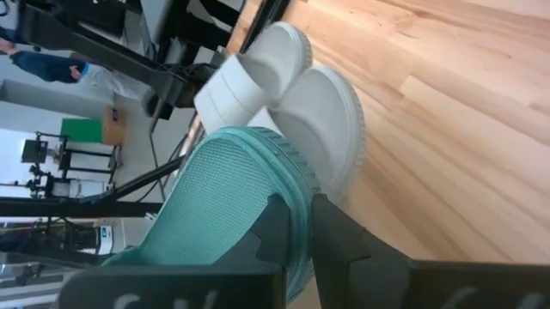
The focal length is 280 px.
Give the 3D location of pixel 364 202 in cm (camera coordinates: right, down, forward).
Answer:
(12.1, 6.1, 36.5)

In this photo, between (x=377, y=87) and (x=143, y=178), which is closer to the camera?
(x=377, y=87)

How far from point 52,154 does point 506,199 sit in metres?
6.354

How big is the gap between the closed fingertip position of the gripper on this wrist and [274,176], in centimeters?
1.4

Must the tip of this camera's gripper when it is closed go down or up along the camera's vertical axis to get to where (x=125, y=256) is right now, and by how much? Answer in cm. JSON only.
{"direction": "down", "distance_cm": 4.9}

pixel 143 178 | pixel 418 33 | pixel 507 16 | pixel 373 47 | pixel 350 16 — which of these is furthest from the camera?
pixel 143 178

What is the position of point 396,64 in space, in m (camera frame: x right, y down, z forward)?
(0.160, -0.118, 0.357)

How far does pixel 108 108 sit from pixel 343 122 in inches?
253.70

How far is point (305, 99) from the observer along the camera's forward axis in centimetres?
23.1

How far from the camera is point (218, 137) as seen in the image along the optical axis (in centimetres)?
13.9

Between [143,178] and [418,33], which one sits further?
[143,178]

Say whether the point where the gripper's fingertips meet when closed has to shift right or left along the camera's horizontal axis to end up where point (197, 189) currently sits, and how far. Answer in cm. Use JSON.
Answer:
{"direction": "left", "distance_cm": 5.3}

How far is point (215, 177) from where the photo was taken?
0.149 m

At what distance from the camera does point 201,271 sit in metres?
0.035

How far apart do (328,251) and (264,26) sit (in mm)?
614

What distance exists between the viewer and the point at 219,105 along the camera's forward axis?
0.282m

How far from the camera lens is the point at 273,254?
0.204 ft

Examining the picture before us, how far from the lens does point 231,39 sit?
2.386 feet

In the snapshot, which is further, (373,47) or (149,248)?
(373,47)

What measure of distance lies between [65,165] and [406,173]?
6156 millimetres

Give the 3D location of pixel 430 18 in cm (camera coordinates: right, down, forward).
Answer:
(19.0, -16.5, 33.0)

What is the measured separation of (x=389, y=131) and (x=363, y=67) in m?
0.108

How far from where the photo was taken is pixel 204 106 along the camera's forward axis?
30.0cm

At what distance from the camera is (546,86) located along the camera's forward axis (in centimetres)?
24.4

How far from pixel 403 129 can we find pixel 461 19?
0.133 meters

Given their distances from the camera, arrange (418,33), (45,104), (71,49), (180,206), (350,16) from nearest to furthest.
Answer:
(180,206), (418,33), (350,16), (71,49), (45,104)

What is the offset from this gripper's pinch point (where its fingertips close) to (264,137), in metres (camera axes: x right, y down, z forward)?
(-0.014, -0.027, 0.013)
